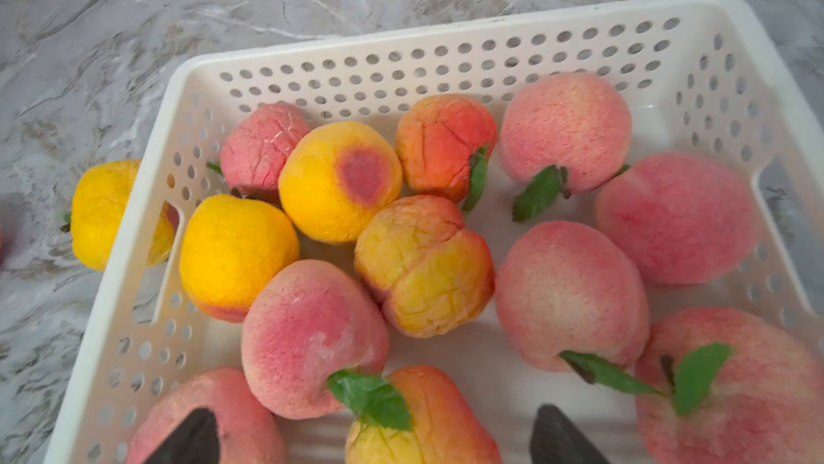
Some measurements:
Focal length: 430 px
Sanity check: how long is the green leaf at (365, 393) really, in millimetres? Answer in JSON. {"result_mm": 36}
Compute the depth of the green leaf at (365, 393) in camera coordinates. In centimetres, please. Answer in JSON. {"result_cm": 19.4}
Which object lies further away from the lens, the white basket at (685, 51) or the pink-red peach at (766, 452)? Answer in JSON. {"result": "white basket"}
